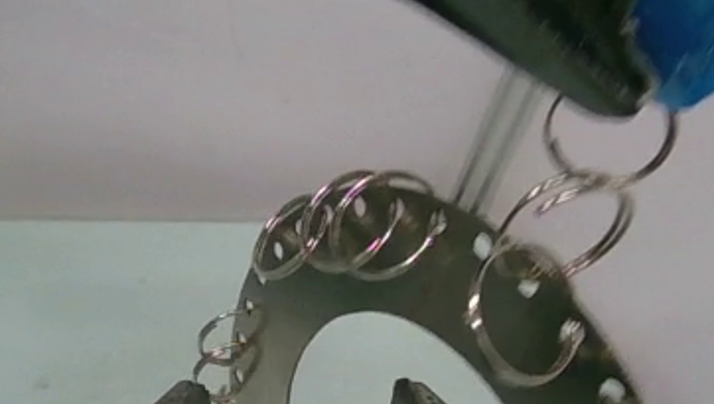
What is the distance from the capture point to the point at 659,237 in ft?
2.333

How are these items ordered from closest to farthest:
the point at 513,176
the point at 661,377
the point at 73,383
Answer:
1. the point at 73,383
2. the point at 661,377
3. the point at 513,176

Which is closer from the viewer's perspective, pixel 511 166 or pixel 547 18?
pixel 547 18

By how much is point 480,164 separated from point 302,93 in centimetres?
22.1

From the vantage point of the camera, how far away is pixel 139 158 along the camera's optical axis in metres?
0.730

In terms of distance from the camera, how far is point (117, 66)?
0.674m

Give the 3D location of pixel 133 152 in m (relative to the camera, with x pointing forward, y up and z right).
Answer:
(0.725, 0.041, -0.192)

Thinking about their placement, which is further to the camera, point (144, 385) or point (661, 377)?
point (661, 377)

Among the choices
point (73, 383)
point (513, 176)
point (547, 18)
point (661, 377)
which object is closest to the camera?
point (547, 18)

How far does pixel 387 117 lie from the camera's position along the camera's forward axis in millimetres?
820

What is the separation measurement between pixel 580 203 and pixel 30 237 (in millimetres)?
476

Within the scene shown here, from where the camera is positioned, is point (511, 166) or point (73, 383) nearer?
point (73, 383)

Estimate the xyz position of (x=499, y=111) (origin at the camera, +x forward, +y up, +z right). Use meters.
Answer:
(0.858, 0.087, 0.138)

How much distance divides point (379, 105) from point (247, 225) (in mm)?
182

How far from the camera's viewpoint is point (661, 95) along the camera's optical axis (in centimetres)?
11.2

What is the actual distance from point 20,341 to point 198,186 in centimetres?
28.2

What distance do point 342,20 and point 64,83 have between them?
0.775 ft

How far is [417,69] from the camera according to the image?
0.802 metres

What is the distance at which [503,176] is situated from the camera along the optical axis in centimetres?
87.7

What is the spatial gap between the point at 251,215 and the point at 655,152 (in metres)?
0.363

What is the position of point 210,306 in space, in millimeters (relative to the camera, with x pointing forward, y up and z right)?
(609, -76, -107)

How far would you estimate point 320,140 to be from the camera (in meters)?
0.802

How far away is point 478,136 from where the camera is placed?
88.1cm
